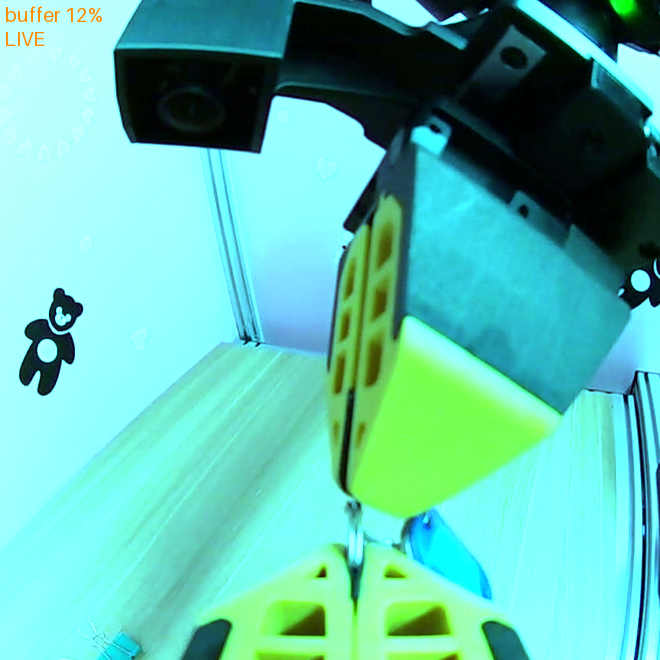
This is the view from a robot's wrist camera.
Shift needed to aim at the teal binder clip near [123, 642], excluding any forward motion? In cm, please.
22.5 left, 31.5 down
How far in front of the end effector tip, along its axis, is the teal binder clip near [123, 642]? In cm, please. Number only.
8.7
